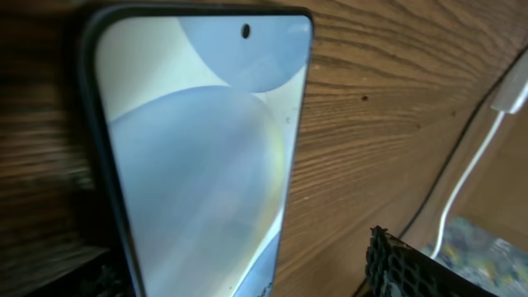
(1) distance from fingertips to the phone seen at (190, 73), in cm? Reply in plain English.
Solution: Distance is 6.2 centimetres.
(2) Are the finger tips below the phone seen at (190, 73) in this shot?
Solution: Yes.
